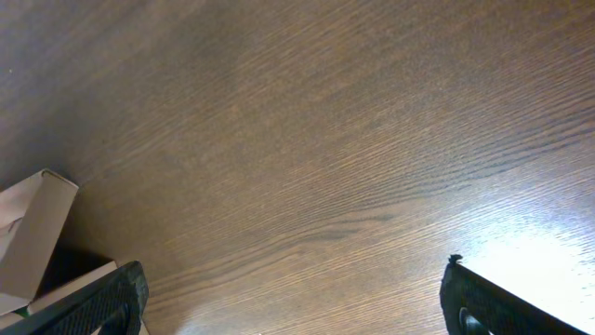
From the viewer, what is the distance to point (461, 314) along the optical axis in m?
0.084

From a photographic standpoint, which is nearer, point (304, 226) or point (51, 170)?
point (304, 226)

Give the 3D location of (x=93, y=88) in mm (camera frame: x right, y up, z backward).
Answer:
(-234, 90, -347)

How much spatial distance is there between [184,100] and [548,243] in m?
0.378

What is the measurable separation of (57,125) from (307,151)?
0.310 meters

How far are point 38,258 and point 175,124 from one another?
0.184 meters

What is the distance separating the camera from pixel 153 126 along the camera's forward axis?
336 mm

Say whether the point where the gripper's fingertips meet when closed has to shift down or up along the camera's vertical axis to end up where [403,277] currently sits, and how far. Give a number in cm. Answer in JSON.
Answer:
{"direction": "down", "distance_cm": 7.6}

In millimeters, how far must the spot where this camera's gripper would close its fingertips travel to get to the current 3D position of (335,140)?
214

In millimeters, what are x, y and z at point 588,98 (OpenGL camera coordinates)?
(244, 57, -249)

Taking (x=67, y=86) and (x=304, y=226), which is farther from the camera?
(x=67, y=86)

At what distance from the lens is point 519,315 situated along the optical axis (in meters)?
0.064

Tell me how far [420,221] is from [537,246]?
0.338 feet

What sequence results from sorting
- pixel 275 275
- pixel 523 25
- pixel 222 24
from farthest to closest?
1. pixel 275 275
2. pixel 222 24
3. pixel 523 25

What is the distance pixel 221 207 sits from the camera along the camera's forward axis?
0.331 meters

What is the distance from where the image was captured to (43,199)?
1.040 feet

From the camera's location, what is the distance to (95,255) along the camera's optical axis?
14.82 inches

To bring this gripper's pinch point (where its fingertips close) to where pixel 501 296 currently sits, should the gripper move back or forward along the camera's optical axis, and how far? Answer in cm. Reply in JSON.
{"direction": "back", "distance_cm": 2.4}

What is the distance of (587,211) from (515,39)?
16.1 cm

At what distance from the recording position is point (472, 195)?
277 millimetres

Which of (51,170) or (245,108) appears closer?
(245,108)

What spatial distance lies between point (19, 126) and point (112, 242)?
0.188 m

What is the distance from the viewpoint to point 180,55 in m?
0.319

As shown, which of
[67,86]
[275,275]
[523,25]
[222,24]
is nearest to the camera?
[523,25]

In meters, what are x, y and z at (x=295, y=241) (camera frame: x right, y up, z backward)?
(0.000, -0.079, -0.318)

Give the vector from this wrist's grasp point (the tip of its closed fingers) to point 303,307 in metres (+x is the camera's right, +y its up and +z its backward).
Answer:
(0.010, -0.118, -0.231)

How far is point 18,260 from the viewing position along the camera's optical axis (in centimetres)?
27.5
